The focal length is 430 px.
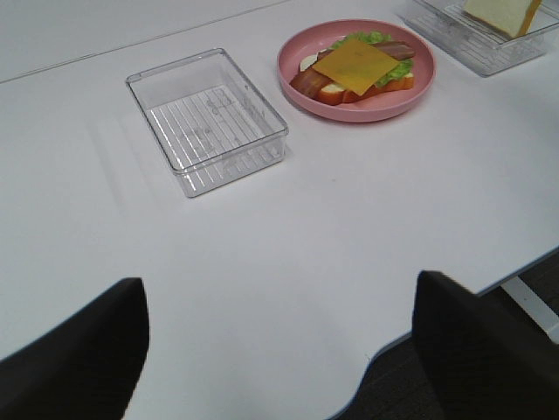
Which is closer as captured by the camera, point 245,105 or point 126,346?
point 126,346

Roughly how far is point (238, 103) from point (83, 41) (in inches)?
12.08

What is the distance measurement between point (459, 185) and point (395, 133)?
10.2 cm

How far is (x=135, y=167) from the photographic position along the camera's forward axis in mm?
503

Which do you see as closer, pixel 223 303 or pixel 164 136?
pixel 223 303

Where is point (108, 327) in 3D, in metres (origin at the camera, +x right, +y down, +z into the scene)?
(-0.037, 0.030, 0.095)

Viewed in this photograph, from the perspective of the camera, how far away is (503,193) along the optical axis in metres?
0.46

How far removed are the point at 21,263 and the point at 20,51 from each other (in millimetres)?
414

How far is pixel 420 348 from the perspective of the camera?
0.12 m

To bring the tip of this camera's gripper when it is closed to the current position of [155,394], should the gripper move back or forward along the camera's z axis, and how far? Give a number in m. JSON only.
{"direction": "forward", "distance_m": 0.219}

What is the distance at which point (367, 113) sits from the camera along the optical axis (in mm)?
517

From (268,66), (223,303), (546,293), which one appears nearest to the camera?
(223,303)

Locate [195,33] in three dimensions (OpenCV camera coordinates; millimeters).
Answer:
(-133, -252, 695)

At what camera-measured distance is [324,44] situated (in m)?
0.64

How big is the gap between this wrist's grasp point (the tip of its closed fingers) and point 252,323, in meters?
0.27

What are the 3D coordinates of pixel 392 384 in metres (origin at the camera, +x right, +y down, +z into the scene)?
(0.274, 0.462, 1.040)

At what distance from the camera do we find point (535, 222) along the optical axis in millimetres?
432

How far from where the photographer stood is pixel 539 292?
3.890 ft

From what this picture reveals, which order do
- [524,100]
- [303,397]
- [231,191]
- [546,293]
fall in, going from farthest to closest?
[546,293] → [524,100] → [231,191] → [303,397]

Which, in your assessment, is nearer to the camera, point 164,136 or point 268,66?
point 164,136

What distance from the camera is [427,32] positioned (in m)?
0.66

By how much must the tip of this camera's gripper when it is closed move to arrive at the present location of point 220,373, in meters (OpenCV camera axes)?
(-0.046, 0.114, 0.227)

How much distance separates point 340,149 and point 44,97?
0.41m

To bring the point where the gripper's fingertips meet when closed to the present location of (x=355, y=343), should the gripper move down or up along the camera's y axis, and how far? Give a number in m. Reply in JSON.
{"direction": "down", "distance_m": 0.095}

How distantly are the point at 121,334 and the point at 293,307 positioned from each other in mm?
292

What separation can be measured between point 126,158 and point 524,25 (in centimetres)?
57.8

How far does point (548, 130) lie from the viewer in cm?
51.8
